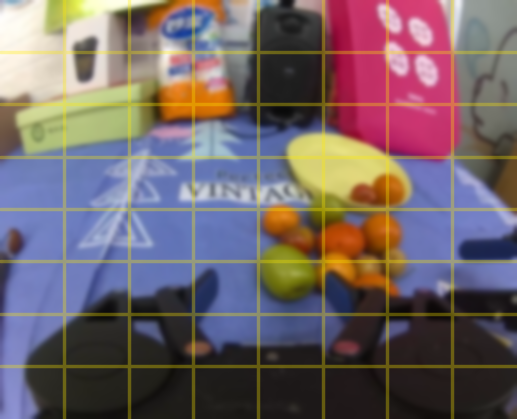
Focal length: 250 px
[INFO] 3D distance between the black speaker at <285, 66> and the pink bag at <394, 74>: 201 mm
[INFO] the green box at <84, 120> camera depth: 340 mm
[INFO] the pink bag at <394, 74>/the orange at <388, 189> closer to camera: the orange
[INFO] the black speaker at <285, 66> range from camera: 391 mm
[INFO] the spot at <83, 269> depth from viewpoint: 177 mm
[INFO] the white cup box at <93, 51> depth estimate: 313 mm
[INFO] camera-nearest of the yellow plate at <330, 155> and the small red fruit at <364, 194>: the small red fruit
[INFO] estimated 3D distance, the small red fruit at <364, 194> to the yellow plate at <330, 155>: 132 mm
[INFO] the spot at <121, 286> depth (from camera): 175 mm
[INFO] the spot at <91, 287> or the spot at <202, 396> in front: the spot at <202, 396>
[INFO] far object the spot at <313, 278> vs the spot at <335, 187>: the spot at <335, 187>
